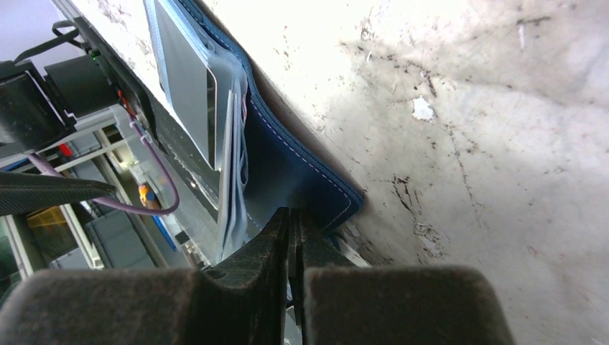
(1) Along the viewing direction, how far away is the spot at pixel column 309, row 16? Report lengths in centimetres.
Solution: 8.8
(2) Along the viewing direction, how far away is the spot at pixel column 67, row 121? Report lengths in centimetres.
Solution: 34.9
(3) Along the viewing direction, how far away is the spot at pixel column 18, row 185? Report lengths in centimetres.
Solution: 12.1
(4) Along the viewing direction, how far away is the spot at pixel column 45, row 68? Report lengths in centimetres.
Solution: 33.2
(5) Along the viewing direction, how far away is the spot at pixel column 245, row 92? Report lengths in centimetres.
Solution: 12.6
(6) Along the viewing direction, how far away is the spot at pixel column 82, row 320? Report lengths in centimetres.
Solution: 3.0
